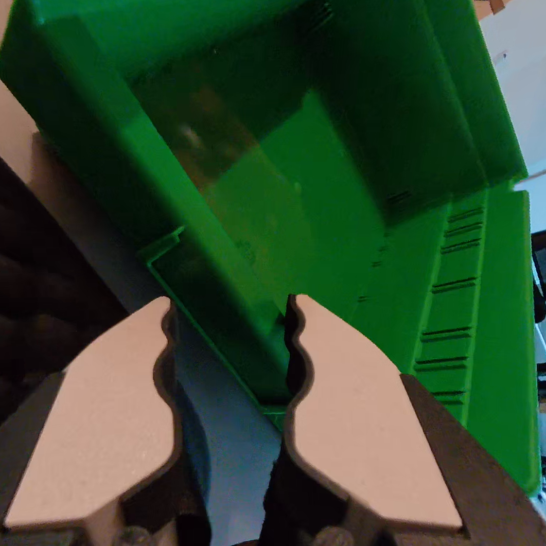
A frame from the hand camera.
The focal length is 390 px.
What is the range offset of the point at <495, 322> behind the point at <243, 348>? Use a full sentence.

Taking the point at <243, 348> as the reference, the point at <495, 322> is farther away by 0.079 metres.

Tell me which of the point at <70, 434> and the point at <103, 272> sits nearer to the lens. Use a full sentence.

Comparing the point at <70, 434> and the point at <103, 272>, the smaller distance from the camera belongs to the point at <70, 434>.

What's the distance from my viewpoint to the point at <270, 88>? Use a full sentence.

Along the camera's viewing axis, the point at <270, 88> is 0.268 metres out.

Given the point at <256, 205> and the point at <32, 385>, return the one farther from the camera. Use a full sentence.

Checking the point at <256, 205> against the point at <32, 385>, the farther from the camera turns out to be the point at <256, 205>.

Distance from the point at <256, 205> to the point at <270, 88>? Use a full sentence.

The vector from the point at <270, 88> to the point at <256, 205> has a length of 0.088 metres.

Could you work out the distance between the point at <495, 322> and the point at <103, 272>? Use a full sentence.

The actual distance between the point at <495, 322> and the point at <103, 272> is close to 0.198 metres.

